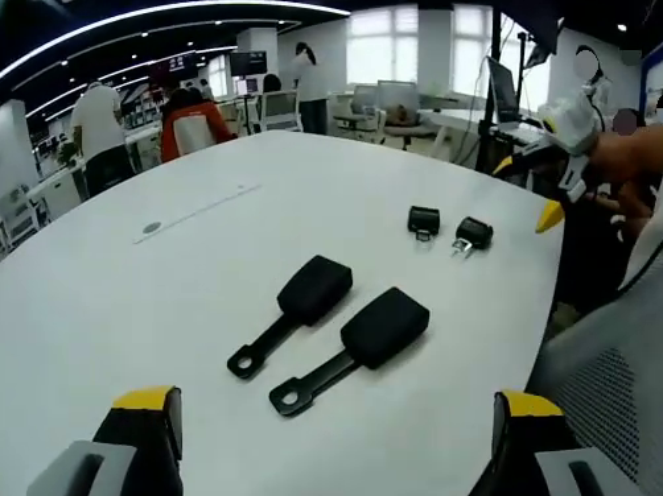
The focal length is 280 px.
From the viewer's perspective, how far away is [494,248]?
34.1 centimetres

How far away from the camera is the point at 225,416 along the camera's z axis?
173 mm

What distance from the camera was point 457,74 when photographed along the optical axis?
3111 mm

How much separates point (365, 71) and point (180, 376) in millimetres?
4791

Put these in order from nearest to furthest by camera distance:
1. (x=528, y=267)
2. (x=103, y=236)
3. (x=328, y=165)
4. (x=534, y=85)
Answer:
(x=528, y=267) < (x=103, y=236) < (x=328, y=165) < (x=534, y=85)

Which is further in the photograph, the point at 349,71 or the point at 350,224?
the point at 349,71

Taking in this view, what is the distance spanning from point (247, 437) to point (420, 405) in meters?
0.131

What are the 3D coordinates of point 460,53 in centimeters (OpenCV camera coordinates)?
(179.1, -275.5, 291.2)

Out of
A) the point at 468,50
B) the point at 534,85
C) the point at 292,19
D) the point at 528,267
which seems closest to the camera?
the point at 528,267

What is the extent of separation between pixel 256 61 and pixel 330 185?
344.3 cm

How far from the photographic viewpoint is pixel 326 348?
23.0 centimetres

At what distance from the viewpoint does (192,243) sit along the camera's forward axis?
14.66 inches

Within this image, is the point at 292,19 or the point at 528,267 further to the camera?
the point at 292,19

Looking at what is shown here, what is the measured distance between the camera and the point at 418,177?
55.1cm

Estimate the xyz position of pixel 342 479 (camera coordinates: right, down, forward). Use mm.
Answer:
(7, 151, 136)

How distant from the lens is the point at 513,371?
0.192 meters

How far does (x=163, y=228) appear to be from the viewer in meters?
0.415

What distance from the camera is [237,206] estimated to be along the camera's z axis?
0.462 m

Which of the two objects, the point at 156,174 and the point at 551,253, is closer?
the point at 551,253

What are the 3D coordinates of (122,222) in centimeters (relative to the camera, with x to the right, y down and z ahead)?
(-42.7, -5.7, 45.3)

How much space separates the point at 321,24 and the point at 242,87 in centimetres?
248.8

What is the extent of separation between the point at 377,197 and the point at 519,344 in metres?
0.331

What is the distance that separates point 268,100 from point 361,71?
2.580 m
